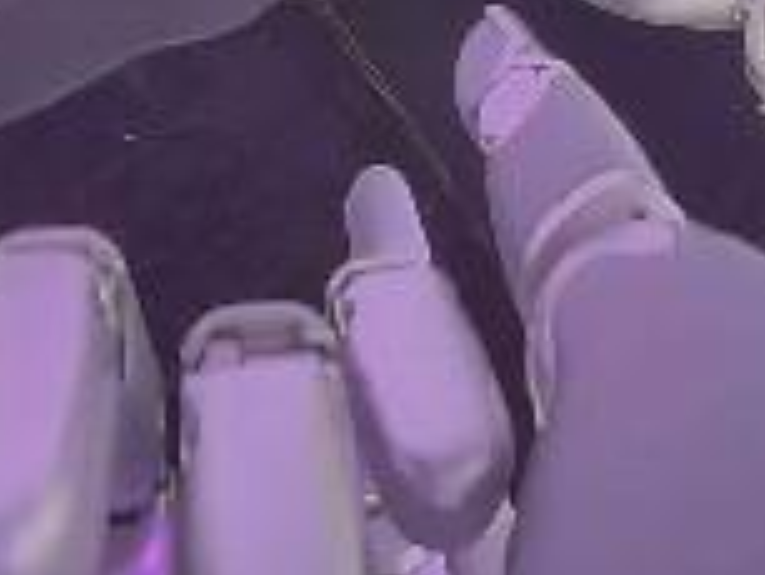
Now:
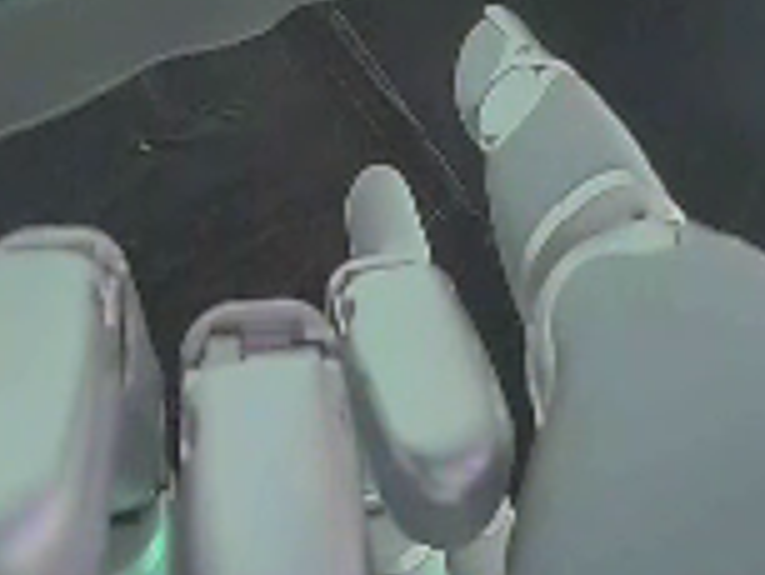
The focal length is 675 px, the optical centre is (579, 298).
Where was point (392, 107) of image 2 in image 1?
[382, 101]
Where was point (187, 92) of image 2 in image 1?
[173, 84]
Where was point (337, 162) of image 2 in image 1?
[325, 156]
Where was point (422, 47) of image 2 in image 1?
[413, 42]
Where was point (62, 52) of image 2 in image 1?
[41, 46]
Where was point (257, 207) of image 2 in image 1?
[243, 200]
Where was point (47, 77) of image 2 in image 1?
[26, 71]
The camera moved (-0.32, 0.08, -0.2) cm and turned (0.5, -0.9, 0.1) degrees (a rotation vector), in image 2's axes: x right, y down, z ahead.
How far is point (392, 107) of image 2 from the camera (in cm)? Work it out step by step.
Same point in image 1: (382, 101)
Lens distortion: too large to triangulate
Depth by eye ≈ 101.7 cm
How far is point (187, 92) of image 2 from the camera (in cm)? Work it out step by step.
Same point in image 1: (173, 84)
Lens distortion: too large to triangulate
Depth by eye ≈ 78.9 cm
